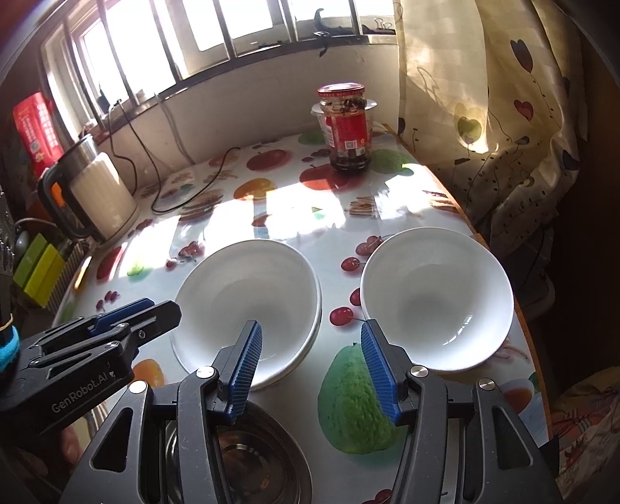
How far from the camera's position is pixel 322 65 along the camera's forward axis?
38.7 cm

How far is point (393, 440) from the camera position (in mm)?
132

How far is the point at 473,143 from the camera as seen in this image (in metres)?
0.309

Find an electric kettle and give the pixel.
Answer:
(97, 194)

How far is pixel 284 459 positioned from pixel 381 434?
0.073 m

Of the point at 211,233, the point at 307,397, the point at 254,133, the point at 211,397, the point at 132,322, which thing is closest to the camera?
the point at 211,397

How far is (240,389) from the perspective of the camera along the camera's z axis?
7.7 cm

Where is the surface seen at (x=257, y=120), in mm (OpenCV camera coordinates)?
(-123, -335, 478)

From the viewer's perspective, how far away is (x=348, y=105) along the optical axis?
0.260 meters

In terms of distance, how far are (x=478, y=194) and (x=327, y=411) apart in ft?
1.437

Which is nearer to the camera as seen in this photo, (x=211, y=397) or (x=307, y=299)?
(x=211, y=397)

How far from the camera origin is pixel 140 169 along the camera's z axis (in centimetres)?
51.0

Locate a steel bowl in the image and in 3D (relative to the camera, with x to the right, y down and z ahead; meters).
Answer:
[240,461], at (-0.055, 0.158, 0.135)

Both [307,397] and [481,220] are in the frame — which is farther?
[481,220]

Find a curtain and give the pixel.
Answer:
(504, 116)

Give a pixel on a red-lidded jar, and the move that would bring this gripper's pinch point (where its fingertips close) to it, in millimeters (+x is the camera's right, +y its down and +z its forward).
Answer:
(347, 128), offset (51, -222, 159)

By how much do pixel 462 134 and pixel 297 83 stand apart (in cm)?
36.0

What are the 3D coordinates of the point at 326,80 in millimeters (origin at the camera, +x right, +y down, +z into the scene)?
(36, -407, 414)

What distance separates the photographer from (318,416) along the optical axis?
156 mm

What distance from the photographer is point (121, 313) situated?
5.07 inches

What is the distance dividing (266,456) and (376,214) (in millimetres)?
275
